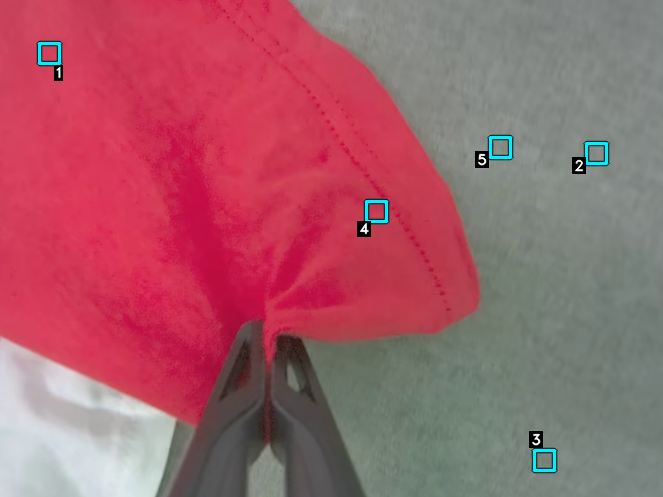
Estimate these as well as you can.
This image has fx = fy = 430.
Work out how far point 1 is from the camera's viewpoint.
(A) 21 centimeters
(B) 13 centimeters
(B) 13 centimeters
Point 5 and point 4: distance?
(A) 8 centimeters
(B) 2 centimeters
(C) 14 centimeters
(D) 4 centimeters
(D) 4 centimeters
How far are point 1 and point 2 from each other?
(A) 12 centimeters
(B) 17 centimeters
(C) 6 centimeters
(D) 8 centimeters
(B) 17 centimeters
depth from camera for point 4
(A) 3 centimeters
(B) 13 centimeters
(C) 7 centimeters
(B) 13 centimeters
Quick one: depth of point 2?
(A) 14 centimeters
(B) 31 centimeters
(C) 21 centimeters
(A) 14 centimeters
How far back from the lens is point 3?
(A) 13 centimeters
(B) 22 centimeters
(A) 13 centimeters
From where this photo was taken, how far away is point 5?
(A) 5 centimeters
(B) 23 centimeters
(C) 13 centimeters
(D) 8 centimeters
(C) 13 centimeters
